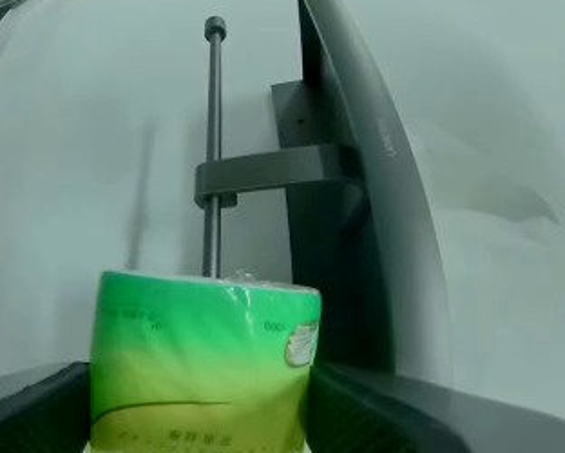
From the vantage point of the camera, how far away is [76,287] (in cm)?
19.2

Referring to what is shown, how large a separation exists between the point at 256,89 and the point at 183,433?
0.273 metres

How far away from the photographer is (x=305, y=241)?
0.635 feet

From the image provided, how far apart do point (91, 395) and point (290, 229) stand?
158 mm

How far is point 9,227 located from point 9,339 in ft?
0.446

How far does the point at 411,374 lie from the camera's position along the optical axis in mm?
82

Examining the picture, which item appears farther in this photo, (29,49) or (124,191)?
(29,49)

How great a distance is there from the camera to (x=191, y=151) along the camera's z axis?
23.4 cm

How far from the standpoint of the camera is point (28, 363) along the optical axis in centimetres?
16.6

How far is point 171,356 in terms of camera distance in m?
0.064

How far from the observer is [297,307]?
8.0 centimetres

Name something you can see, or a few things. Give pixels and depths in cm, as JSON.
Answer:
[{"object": "green-wrapped new roll", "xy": [203, 415], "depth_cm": 6.1}, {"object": "bare rod", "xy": [212, 136], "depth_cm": 14.0}]

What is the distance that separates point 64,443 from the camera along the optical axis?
0.047m

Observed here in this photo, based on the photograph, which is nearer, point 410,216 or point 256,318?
point 256,318

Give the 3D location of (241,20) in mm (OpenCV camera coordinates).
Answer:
(-37, -263, 304)

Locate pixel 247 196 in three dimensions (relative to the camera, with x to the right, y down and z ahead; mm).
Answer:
(-27, -24, 214)

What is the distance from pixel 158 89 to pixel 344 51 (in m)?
0.231

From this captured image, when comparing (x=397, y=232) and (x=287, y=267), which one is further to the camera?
(x=287, y=267)
